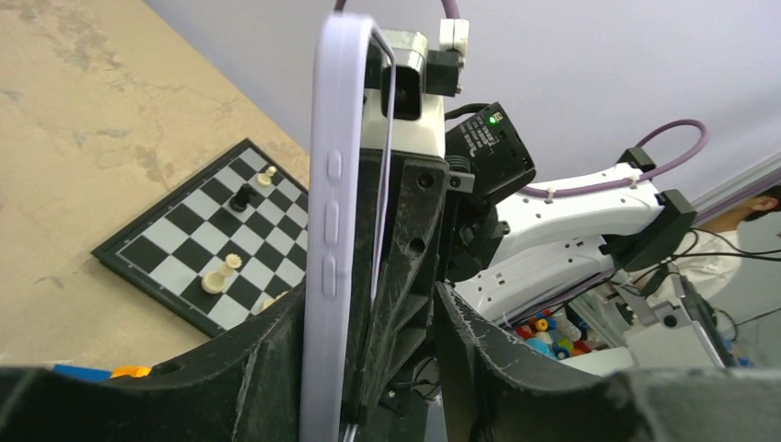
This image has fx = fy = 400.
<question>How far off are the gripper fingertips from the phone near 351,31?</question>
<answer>The gap from the gripper tips to the phone near 351,31 is around 8.8 centimeters.</answer>
